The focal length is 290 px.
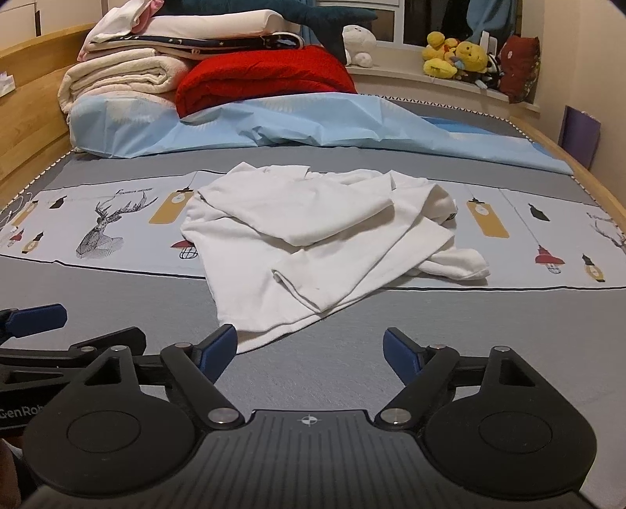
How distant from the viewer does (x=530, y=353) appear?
0.28 metres

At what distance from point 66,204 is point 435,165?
3.551 ft

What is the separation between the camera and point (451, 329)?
1.062 feet

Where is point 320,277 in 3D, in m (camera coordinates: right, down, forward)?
(0.010, 0.013, 0.391)

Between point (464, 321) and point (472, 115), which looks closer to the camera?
point (464, 321)

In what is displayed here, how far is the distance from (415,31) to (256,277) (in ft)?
6.92

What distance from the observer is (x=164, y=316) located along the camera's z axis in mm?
365

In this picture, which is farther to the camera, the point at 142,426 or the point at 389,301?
the point at 389,301

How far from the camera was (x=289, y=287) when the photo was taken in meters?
0.38

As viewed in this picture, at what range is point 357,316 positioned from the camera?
35.0 centimetres

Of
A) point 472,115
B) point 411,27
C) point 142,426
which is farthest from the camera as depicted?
point 411,27

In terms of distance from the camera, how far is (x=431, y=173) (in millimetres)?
666

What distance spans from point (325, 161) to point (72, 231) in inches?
26.55

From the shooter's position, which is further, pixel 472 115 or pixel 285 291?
pixel 472 115

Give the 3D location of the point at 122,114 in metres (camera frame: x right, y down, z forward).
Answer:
(-0.621, -0.499, 0.711)

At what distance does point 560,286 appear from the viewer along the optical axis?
1.160 ft

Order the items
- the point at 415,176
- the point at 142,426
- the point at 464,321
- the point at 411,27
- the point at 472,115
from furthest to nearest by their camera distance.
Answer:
the point at 411,27, the point at 472,115, the point at 415,176, the point at 464,321, the point at 142,426

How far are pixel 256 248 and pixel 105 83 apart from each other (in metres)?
0.99

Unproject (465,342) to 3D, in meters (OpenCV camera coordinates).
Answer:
(0.181, 0.089, 0.307)

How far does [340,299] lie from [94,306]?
39.4 centimetres

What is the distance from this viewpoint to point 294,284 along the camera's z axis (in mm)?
376

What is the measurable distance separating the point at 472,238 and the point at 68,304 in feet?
2.41

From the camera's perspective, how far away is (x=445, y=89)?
1.06m
